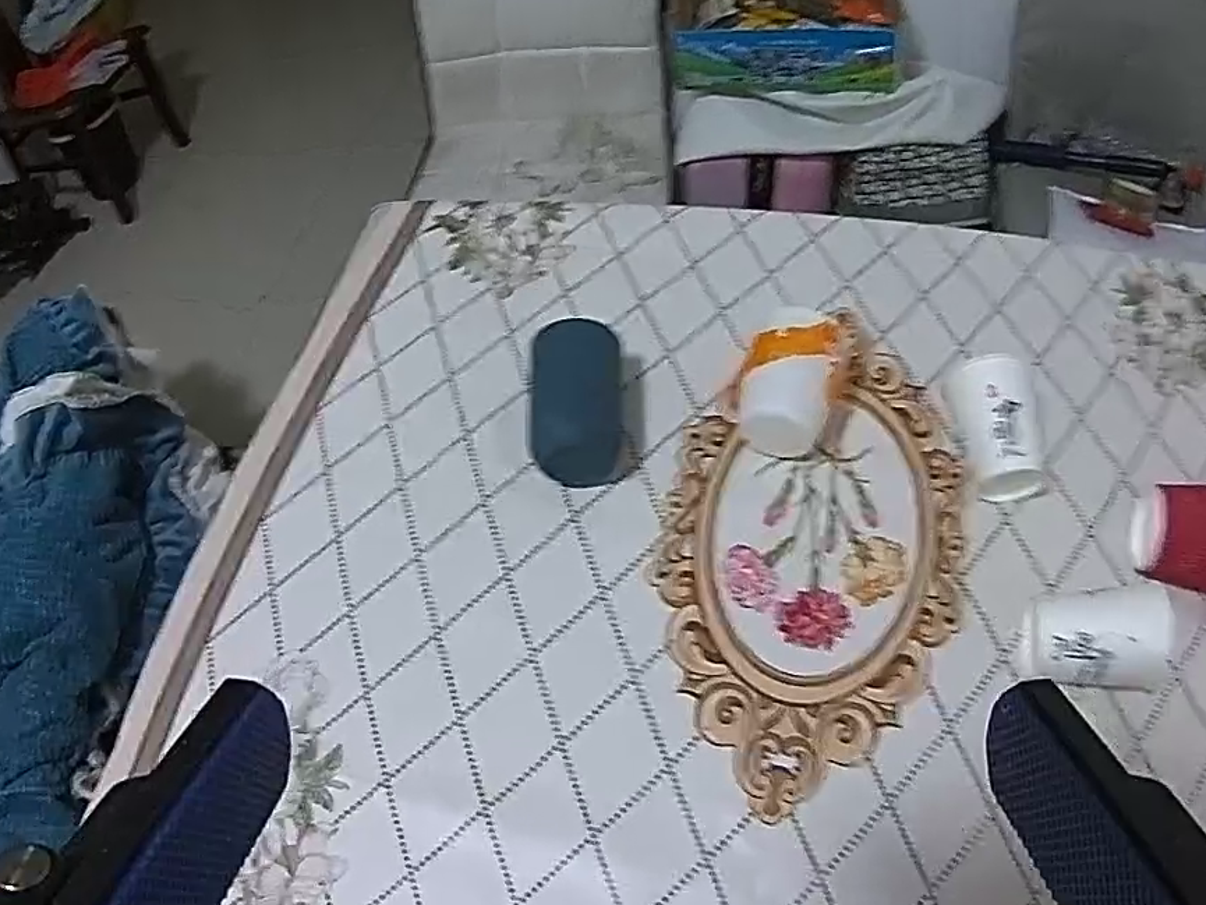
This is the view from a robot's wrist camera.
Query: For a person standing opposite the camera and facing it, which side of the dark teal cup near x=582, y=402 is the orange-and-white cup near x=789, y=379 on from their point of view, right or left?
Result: left
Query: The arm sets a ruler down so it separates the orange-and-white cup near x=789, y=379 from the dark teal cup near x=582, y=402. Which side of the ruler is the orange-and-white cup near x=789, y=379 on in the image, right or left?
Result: right
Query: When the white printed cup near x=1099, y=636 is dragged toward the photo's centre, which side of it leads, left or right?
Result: left
